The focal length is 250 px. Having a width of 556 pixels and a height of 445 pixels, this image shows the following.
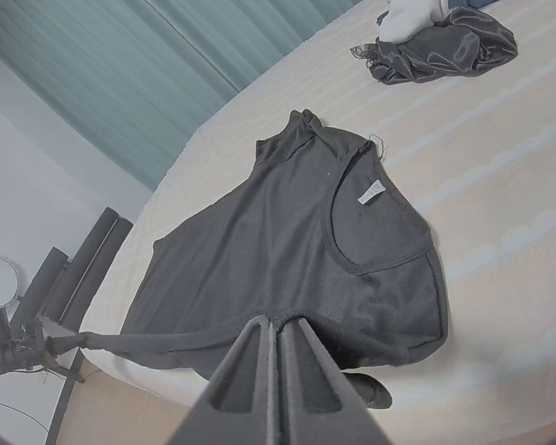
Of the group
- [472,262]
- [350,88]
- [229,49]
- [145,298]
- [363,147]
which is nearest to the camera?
[472,262]

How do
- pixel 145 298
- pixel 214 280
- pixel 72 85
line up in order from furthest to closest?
pixel 72 85 > pixel 145 298 > pixel 214 280

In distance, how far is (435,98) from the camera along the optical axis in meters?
0.268

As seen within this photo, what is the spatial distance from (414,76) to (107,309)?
3.157ft

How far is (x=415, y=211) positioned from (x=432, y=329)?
10.5 centimetres

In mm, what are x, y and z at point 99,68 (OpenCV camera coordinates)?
(-1490, -1230, 1518)

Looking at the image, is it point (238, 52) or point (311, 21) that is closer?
point (311, 21)

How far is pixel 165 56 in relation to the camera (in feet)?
4.798

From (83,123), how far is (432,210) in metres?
2.876

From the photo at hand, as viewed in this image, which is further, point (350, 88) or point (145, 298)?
point (145, 298)

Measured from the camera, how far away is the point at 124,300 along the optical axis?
2.004ft

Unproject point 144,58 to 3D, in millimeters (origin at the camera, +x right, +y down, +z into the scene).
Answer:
(-1019, -1215, 1472)

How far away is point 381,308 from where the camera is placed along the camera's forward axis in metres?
0.187

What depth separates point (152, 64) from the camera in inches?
59.58

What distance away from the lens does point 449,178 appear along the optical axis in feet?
0.680

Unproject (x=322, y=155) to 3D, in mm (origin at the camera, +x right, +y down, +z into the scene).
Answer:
(69, -101, 368)

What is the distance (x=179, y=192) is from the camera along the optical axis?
860mm

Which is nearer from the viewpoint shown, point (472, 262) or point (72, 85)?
point (472, 262)

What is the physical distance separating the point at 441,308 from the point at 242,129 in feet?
2.546

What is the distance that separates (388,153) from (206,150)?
0.853 meters

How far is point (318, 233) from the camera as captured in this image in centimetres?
28.5

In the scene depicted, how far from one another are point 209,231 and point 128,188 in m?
2.482

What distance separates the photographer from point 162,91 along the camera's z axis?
1687 mm
